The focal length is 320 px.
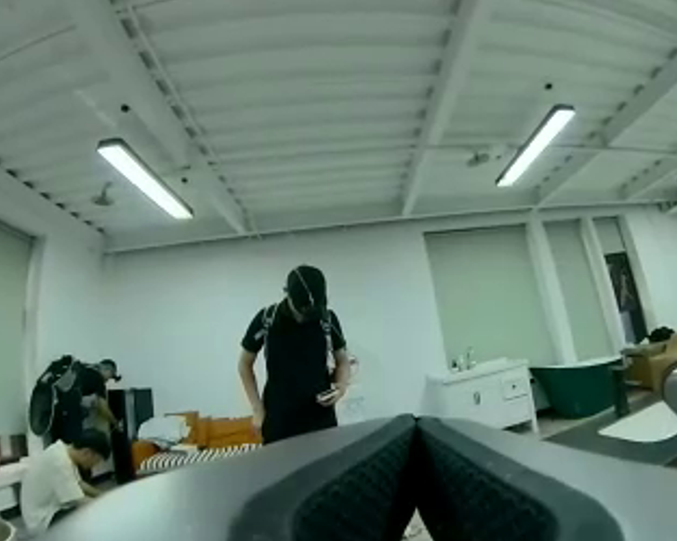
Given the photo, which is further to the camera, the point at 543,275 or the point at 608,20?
the point at 543,275

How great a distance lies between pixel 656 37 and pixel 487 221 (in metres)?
2.72

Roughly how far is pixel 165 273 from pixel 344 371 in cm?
293.1

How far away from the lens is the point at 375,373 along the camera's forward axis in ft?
10.94

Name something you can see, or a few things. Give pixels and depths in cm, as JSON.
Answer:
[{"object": "person", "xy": [299, 353], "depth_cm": 146.7}]

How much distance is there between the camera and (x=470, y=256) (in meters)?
3.73

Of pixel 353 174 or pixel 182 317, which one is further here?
pixel 182 317

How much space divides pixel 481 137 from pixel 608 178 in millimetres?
2369

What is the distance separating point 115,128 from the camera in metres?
2.10

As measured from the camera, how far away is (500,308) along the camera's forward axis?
3.56 metres

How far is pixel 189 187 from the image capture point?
9.834 ft

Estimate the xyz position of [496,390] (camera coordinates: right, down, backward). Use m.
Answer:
(1.512, 1.210, -2.860)

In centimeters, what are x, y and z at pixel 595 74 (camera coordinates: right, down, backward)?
(182.0, -146.6, -169.0)

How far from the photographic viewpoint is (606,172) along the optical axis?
307.7cm

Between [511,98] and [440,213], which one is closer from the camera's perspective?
[511,98]

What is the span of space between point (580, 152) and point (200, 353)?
455.8 cm

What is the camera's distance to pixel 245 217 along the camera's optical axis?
3573mm

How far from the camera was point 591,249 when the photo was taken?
144.46 inches
